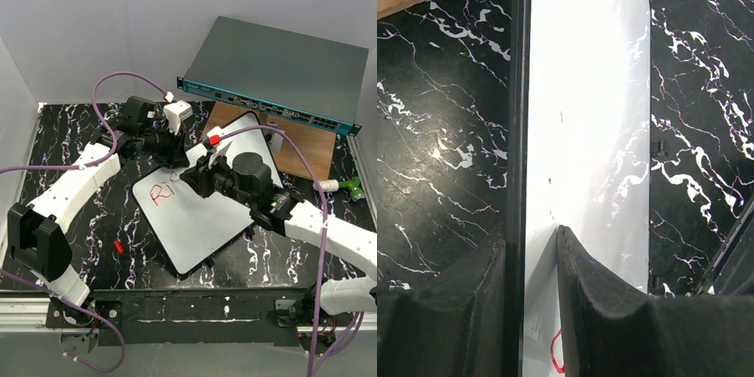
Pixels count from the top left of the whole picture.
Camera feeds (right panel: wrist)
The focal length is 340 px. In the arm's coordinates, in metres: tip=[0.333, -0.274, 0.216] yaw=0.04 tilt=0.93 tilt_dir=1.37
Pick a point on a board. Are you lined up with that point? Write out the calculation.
Board: pixel (589, 118)
Going straight down, the gripper lands at: (532, 232)
Gap right in the picture ≈ 0.032 m
Gap up in the picture ≈ 0.054 m
Picture right, in the arm's axes = (cos(yaw), sin(yaw)) = (cos(0.04), sin(0.04)) = (0.999, 0.040)
Picture up, in the arm's axes = (-sin(yaw), cos(yaw)) = (-0.040, 0.999)
Move = gap right · picture right + gap up · picture up = 0.032 · (0.999, 0.040) + 0.054 · (-0.040, 0.999) = (0.030, 0.055) m
Goal = tip + move = (0.333, -0.274) + (0.030, 0.055) = (0.363, -0.219) m
Distance to move = √(0.030² + 0.055²) = 0.063 m
Lined up (within 0.02 m)? 0.063 ≥ 0.02, so no
